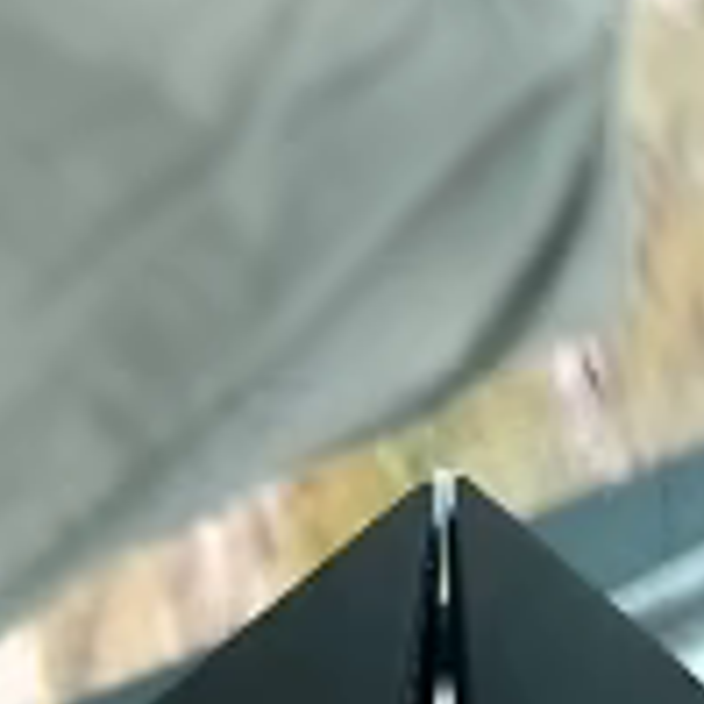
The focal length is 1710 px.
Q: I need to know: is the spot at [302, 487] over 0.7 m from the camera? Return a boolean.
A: False
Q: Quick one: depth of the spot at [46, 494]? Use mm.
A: 385
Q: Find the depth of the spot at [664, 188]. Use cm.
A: 57.6
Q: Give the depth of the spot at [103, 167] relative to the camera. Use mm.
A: 412
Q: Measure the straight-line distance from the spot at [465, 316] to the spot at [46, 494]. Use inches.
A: 6.3
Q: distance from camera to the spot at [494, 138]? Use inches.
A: 20.2
